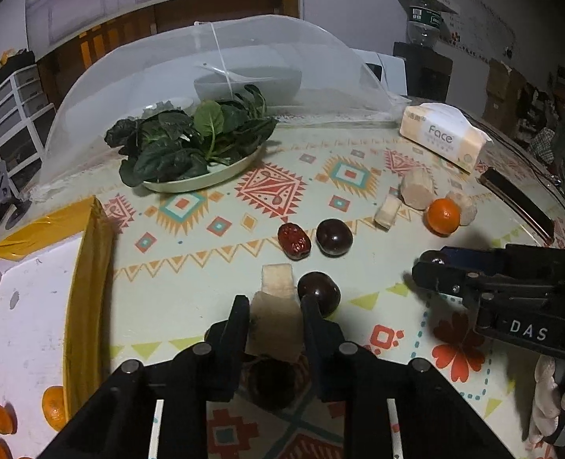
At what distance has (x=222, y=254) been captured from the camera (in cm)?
18.5

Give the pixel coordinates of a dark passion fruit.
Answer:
(320,292)

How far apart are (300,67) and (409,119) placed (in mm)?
207

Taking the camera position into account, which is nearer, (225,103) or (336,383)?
(336,383)

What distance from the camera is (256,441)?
0.303 ft

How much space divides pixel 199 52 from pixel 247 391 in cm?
50.4

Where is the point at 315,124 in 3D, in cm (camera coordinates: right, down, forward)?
(5.2, -16.6, 35.6)

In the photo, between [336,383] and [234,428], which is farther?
[234,428]

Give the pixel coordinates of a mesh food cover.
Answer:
(214, 71)

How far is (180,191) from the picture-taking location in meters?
0.235

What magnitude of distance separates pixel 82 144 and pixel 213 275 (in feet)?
1.247

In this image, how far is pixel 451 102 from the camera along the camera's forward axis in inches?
59.12

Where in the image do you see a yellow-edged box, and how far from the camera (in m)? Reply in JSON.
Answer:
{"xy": [92, 244], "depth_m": 0.149}

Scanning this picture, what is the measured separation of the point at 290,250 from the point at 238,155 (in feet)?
0.429

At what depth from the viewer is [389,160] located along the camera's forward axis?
0.291m

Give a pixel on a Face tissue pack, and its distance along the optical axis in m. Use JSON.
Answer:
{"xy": [444, 137], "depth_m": 0.285}

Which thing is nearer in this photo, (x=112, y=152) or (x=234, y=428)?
(x=234, y=428)

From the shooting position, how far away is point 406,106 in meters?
0.327

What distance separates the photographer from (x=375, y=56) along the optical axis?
0.732 metres

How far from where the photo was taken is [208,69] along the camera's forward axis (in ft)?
1.273

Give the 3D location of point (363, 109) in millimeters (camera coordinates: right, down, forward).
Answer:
(138, -203, 358)

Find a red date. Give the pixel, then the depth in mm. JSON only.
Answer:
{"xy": [294, 241], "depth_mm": 173}
